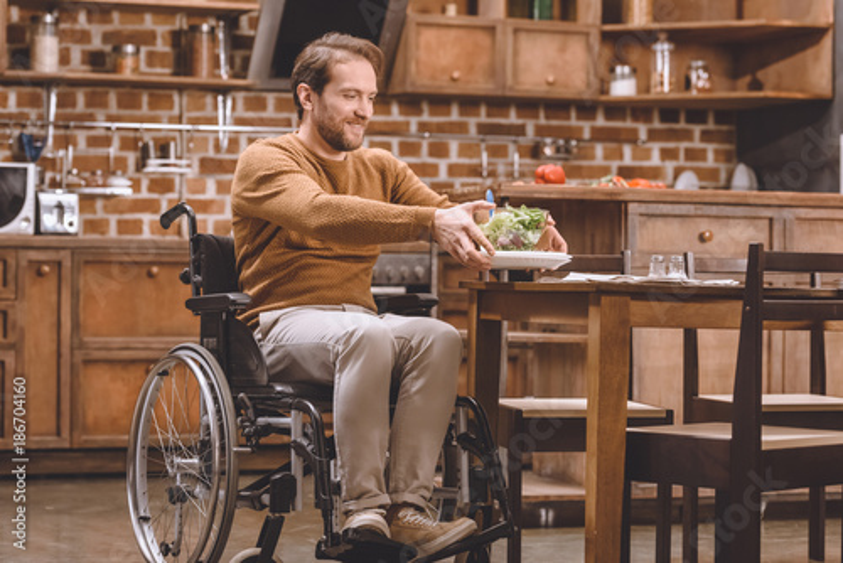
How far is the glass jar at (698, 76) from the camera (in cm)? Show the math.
Edge pixels: (698, 59), (698, 93)
Real size ≈ 13.6 cm
Size in the image = 93 - 59 = 34 px
Focal length ≈ 2320 px
Distance = focal length · real size / size in the image = 2320 · 13.6 / 34 = 928.0 cm
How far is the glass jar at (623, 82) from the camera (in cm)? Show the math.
Edge pixels: (622, 64), (622, 96)
Real size ≈ 13.2 cm
Size in the image = 96 - 64 = 32 px
Distance = focal length · real size / size in the image = 2320 · 13.2 / 32 = 957.0 cm
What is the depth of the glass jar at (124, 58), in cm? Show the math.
Edge pixels: (126, 43), (126, 74)
Real size ≈ 12.1 cm
Size in the image = 74 - 43 = 31 px
Distance = focal length · real size / size in the image = 2320 · 12.1 / 31 = 905.5 cm
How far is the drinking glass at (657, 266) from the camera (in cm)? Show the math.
Edge pixels: (656, 254), (656, 278)
Real size ≈ 5.0 cm
Size in the image = 278 - 254 = 24 px
Distance = focal length · real size / size in the image = 2320 · 5.0 / 24 = 483.3 cm
